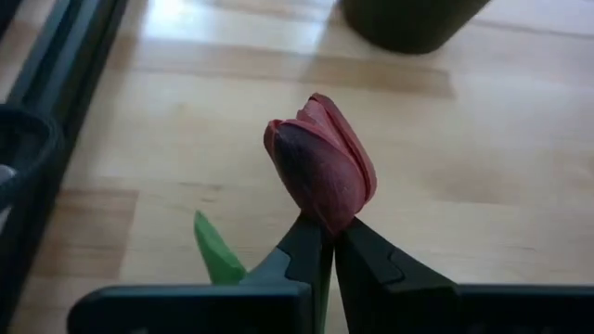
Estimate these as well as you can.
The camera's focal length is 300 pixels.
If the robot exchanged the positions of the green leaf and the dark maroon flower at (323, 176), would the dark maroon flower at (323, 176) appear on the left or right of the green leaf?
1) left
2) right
1
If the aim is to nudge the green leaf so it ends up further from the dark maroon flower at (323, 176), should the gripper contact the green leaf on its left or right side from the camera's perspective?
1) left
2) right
2
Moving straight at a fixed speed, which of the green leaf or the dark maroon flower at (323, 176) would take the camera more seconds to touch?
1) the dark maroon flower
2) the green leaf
2
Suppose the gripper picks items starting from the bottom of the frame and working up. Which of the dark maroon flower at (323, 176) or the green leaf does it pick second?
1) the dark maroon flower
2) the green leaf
1
